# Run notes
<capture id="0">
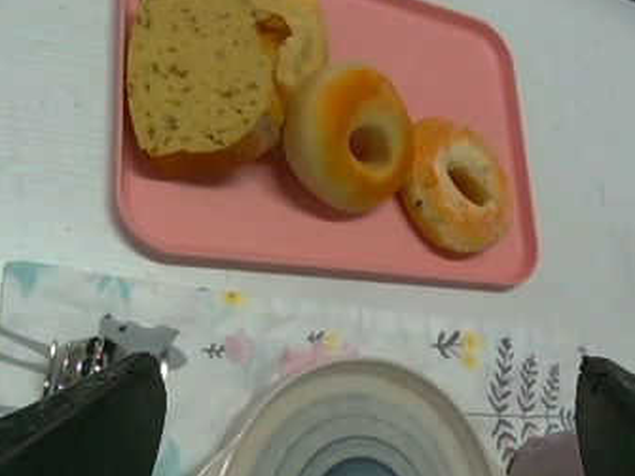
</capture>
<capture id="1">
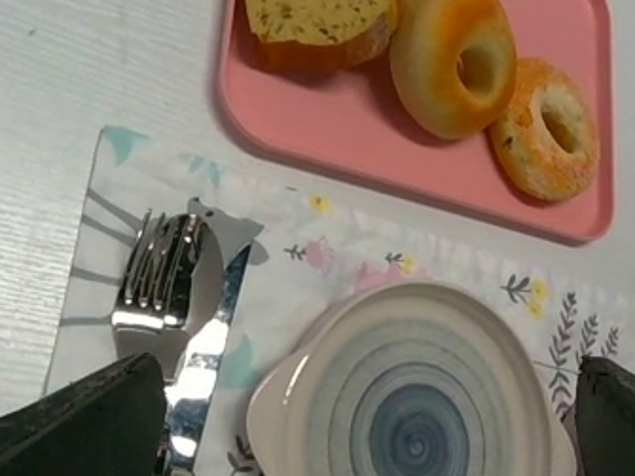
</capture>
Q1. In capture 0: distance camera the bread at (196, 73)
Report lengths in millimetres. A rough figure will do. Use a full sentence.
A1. The z-distance from the camera to the bread at (196, 73) is 428 millimeters.

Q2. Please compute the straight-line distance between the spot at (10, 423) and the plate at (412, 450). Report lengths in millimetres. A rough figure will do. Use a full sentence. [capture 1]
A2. The 3D distance between the spot at (10, 423) and the plate at (412, 450) comes to 330 millimeters.

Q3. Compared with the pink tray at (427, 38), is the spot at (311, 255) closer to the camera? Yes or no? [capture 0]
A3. Yes.

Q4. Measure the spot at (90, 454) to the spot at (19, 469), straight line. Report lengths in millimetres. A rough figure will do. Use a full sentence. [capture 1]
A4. The distance of the spot at (90, 454) from the spot at (19, 469) is about 22 millimeters.

